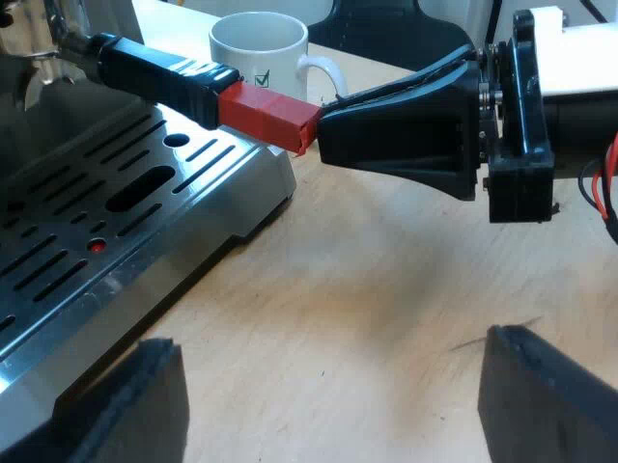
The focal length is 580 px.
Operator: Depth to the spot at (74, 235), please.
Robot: 349 mm
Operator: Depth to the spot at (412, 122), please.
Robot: 233 mm
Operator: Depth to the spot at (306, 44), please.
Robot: 481 mm
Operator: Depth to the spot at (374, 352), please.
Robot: 362 mm
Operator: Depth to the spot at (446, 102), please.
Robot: 221 mm
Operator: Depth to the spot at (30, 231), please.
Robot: 353 mm
